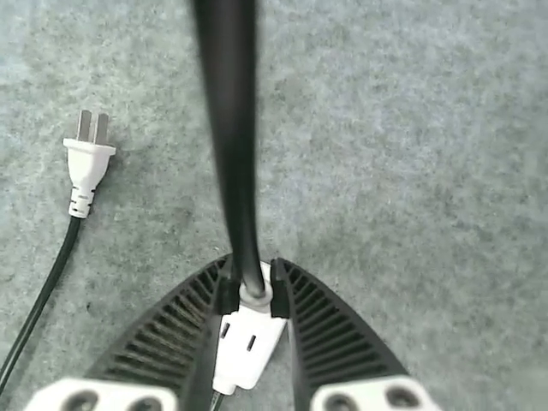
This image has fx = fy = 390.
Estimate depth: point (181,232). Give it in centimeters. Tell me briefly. 21.3 centimetres, roughly.
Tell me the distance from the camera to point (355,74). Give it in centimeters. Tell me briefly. Maybe 21.8 centimetres.
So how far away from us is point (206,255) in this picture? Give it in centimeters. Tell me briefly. About 20.7 centimetres.
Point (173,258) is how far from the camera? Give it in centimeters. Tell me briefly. Around 21.0 centimetres.
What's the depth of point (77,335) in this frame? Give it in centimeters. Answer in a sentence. It's roughly 20.9 centimetres from the lens.
